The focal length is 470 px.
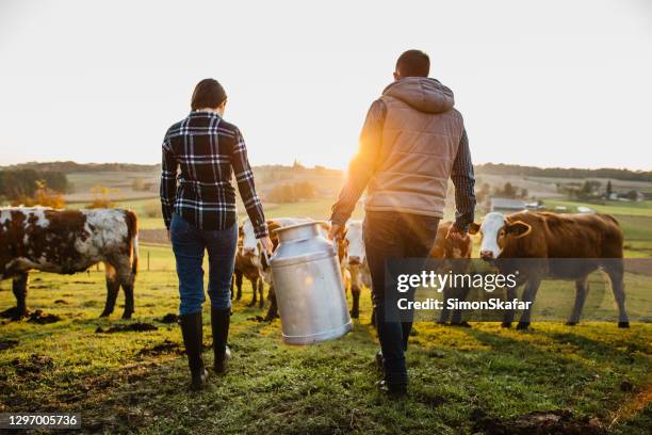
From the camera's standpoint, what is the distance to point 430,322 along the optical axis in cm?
908

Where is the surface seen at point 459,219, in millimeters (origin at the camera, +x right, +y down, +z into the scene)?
(1334, 16, 4719)

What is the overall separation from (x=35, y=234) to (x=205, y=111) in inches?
271

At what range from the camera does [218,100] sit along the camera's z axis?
14.4 feet

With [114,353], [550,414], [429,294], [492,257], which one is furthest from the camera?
[429,294]

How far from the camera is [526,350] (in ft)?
21.8

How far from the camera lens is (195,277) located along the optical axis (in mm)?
4348

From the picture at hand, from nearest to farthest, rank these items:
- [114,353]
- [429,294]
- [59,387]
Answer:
[59,387]
[114,353]
[429,294]

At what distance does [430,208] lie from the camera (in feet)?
13.4

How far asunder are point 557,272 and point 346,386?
659cm

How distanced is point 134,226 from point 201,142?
261 inches

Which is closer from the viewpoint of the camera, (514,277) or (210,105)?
(210,105)

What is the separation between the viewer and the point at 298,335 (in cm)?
423

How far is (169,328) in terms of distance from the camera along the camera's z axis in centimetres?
784

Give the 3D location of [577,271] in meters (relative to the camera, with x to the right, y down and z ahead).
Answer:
(5.10, 1.09, 9.58)

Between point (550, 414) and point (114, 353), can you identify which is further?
point (114, 353)

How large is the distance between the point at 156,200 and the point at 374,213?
58.3m

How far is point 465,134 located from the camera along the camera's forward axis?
4457mm

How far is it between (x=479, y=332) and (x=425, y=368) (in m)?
3.29

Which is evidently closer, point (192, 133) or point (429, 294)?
point (192, 133)

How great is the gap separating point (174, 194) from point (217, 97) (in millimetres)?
1002

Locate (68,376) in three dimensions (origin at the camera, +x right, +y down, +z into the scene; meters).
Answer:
(-2.69, 1.67, 4.95)

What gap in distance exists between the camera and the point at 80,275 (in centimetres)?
2236
